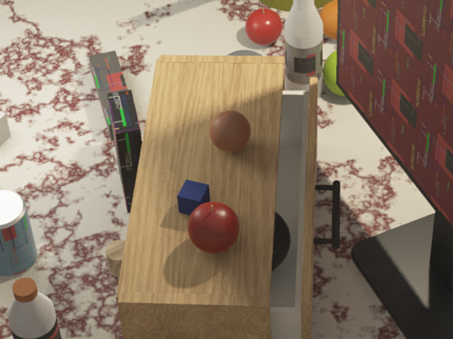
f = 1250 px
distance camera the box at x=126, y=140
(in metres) 1.76 metres
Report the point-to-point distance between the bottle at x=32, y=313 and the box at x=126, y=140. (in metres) 0.31 metres
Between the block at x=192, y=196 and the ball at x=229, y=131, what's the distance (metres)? 0.11 metres
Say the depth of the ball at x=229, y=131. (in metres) 1.66 metres
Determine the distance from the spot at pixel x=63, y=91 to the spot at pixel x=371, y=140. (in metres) 0.52 metres
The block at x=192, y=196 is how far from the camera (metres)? 1.60 metres
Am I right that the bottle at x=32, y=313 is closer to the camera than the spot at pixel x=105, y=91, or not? yes
